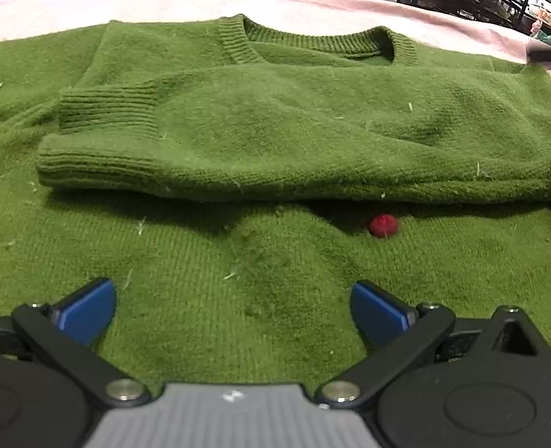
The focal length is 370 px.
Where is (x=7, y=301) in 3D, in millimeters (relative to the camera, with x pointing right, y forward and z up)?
(-105, 116, -34)

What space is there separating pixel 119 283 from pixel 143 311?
1.7 centimetres

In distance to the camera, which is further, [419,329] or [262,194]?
[262,194]

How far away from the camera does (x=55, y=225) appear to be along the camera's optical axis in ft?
0.47

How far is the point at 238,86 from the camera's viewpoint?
0.661ft

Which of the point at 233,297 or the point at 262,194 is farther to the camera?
the point at 262,194

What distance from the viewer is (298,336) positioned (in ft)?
0.42

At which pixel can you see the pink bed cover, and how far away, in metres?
[30,15], 0.340 metres

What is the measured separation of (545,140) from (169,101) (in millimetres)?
272

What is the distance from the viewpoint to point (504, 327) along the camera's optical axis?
8.2 cm

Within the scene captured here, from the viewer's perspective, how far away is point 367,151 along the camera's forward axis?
6.61 inches

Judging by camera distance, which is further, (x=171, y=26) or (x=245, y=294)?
(x=171, y=26)

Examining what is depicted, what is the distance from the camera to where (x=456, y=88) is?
236mm

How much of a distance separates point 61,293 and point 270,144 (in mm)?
113

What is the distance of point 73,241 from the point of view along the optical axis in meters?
0.14

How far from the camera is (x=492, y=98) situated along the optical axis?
0.799 feet

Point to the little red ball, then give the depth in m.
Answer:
(383, 225), 0.170 m

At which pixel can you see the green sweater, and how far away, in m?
(278, 134), 0.171 m

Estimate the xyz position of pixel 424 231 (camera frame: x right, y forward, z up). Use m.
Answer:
(0.075, 0.174, -0.005)

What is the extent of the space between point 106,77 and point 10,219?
0.13 metres
